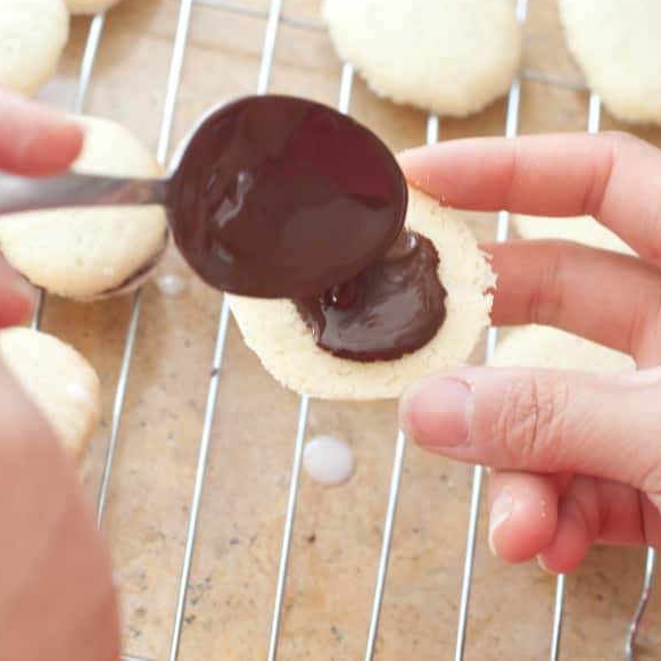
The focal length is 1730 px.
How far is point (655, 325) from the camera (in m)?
0.33
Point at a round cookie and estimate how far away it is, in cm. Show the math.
Location: (380, 376)
Opposite edges: (269, 371), (493, 273)
Size in the image = sqrt((493 - 269)^2 + (371 - 273)^2) = 244 px
True size: about 4.4 cm
Depth = focal length * true size / size in the image = 1730 * 4.4 / 244 = 31.2 cm
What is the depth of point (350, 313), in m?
0.30
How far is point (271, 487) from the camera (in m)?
0.35
